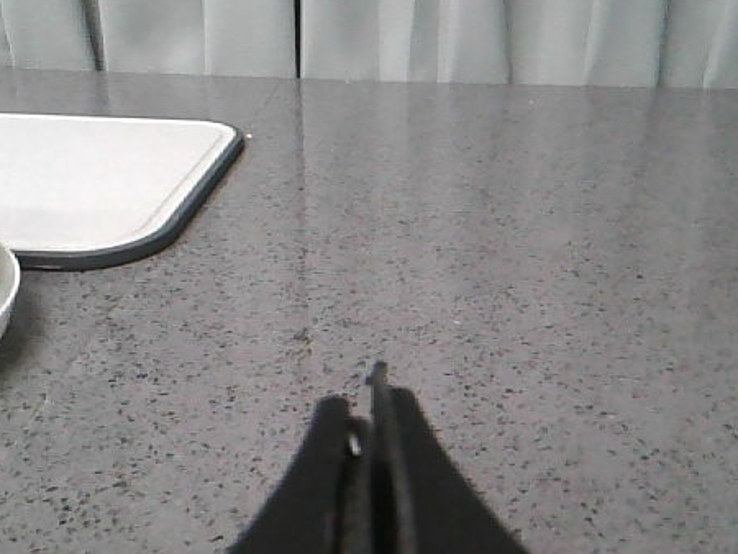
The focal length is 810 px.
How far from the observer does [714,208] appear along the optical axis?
0.47m

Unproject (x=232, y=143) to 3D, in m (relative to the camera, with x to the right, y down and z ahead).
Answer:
(-0.093, -0.091, 0.545)

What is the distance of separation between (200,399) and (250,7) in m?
0.53

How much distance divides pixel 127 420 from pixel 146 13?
0.57 meters

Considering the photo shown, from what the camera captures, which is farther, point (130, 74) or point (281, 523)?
point (130, 74)

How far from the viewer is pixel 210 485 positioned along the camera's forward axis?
25.1cm

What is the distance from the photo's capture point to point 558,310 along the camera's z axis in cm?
35.5

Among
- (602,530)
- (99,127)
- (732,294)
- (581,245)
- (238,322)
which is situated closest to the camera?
(602,530)

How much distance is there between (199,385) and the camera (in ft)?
0.98

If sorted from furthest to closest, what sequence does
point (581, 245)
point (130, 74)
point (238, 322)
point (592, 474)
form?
point (130, 74) → point (581, 245) → point (238, 322) → point (592, 474)

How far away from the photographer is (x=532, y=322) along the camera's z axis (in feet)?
1.14

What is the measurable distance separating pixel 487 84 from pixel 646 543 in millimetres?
572

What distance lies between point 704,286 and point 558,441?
14.8 centimetres

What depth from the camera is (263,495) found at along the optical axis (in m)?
0.25

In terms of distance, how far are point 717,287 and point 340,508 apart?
338mm

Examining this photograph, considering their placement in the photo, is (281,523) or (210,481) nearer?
(281,523)

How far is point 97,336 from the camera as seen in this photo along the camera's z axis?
1.072 ft

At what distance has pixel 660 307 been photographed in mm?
360

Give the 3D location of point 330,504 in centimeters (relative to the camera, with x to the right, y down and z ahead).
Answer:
(-0.4, 2.3, 8.5)

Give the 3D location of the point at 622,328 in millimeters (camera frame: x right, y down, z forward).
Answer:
(106, 21, 343)

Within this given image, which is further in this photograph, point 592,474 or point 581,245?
point 581,245

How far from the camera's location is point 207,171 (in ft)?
1.61

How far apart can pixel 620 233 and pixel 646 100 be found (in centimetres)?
31.5
